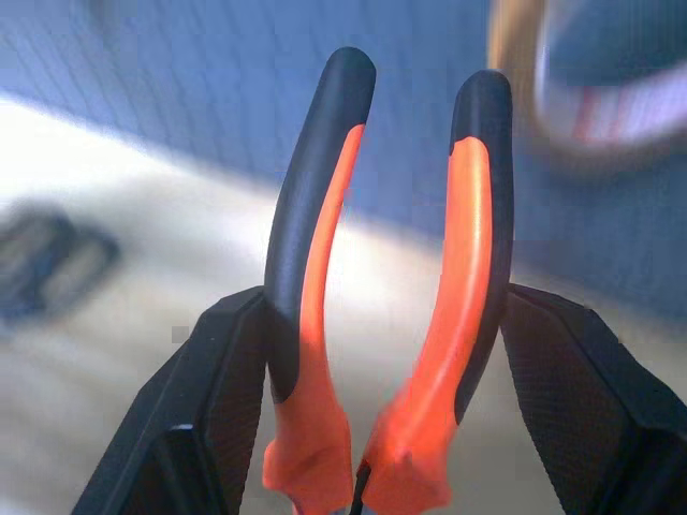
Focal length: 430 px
[request] How far back from the lens is the spot at pixel (102, 21)? [meters]
[reply] 0.303 m.
[request] I want to know how far the spot at pixel (514, 285) is from the camera. [meters]
[reply] 0.092 m.
[request] In terms of distance to the camera, which is greater: the spot at pixel (104, 35) or the spot at pixel (307, 289)?
[reply] The spot at pixel (104, 35).
[request] Is distance camera to the spot at pixel (407, 232) smaller than 0.19 m? True or false?
[reply] False.
[request] depth of the spot at pixel (261, 327)
[meters]
[reply] 0.087 m.
